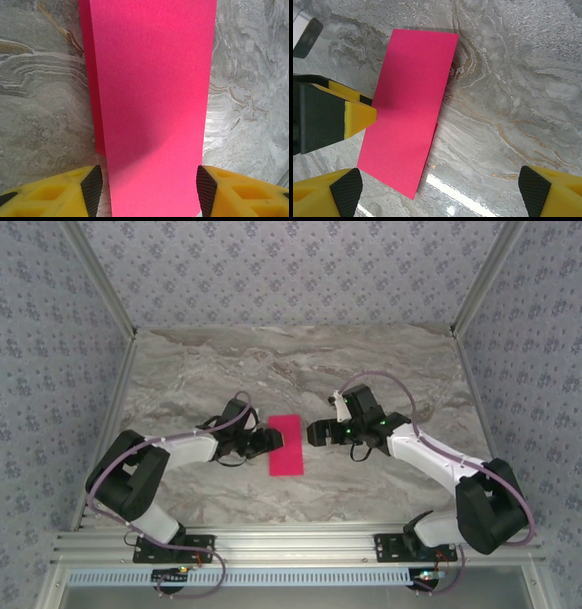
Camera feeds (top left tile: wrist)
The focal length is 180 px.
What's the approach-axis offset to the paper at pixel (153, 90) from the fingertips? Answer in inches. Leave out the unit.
1.3
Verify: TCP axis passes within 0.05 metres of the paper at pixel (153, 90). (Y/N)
Y.
